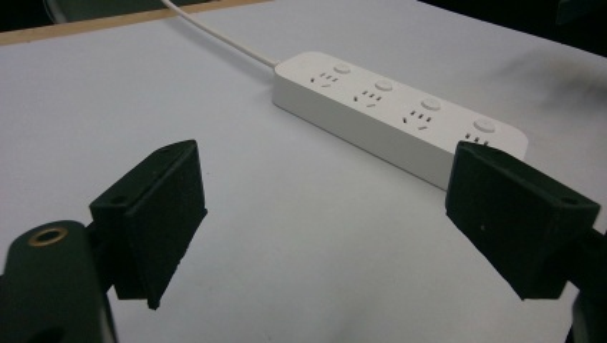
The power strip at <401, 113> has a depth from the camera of 24 cm.
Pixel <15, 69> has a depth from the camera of 30 cm.
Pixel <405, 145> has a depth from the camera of 22 cm.
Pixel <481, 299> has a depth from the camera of 16 cm.
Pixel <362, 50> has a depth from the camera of 40 cm.
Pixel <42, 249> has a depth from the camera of 6 cm.
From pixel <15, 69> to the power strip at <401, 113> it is 36 cm.
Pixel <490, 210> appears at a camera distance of 9 cm.
